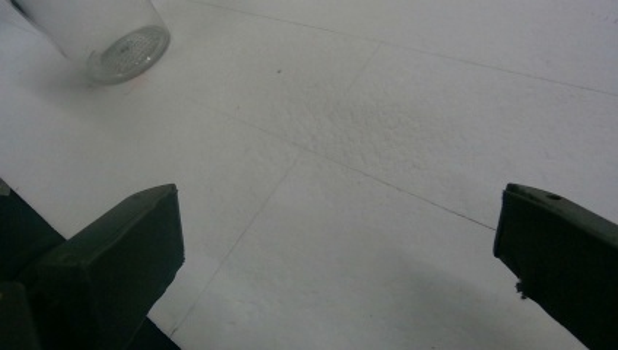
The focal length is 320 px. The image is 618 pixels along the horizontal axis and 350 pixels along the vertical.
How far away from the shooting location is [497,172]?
5.83 inches

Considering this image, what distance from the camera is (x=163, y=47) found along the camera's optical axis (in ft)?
0.818

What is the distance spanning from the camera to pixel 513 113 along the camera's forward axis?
16.2 cm

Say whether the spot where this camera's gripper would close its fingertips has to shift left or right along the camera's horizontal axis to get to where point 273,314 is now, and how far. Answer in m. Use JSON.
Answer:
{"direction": "left", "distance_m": 0.024}

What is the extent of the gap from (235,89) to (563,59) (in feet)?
0.635

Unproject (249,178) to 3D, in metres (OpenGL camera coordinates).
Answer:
(-0.032, -0.002, -0.173)

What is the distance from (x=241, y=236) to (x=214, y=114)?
88mm

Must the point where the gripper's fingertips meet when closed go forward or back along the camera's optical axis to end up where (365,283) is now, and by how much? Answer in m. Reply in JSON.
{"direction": "forward", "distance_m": 0.022}

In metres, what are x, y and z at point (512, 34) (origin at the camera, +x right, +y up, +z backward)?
(0.123, 0.085, -0.190)

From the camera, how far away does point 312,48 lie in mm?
218

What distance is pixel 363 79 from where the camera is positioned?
0.194 meters

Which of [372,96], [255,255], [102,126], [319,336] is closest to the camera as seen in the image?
[319,336]

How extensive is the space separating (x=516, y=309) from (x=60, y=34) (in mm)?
295

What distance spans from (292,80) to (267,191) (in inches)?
3.17

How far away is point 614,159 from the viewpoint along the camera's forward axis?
14.1cm

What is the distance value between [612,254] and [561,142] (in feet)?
0.375

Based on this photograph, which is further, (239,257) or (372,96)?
(372,96)

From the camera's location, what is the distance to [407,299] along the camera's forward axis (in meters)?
0.129

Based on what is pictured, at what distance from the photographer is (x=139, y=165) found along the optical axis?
0.633 feet

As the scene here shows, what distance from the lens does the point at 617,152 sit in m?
0.142

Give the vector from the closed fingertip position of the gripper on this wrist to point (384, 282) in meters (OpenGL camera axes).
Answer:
(0.023, -0.039, -0.021)

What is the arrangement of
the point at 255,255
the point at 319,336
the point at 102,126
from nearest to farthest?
the point at 319,336 < the point at 255,255 < the point at 102,126

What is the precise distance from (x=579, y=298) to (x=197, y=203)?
157 millimetres

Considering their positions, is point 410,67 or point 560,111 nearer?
point 560,111

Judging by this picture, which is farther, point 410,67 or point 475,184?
point 410,67

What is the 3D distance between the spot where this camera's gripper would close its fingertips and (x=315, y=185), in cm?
5.1

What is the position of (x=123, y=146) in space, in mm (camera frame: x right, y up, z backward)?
(-120, 18, -204)
